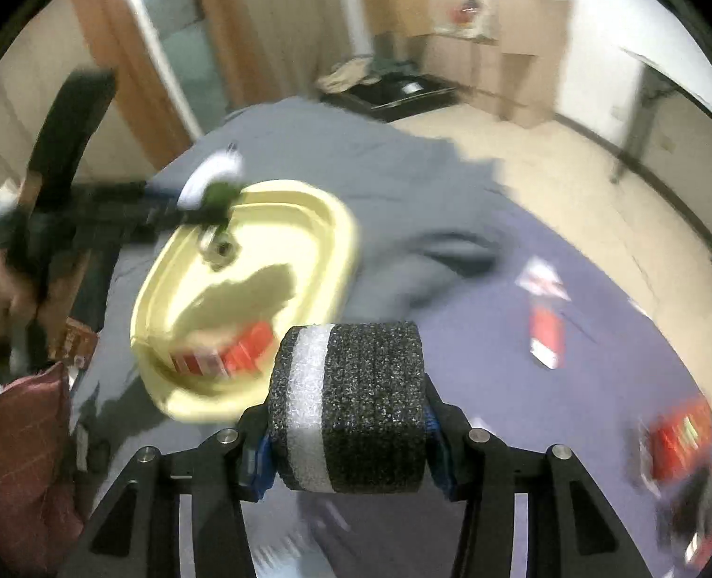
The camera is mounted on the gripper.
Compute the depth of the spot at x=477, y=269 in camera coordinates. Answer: ~11.6 inches
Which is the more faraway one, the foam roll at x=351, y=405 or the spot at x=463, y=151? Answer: the spot at x=463, y=151
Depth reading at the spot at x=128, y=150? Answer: ~52.2 inches
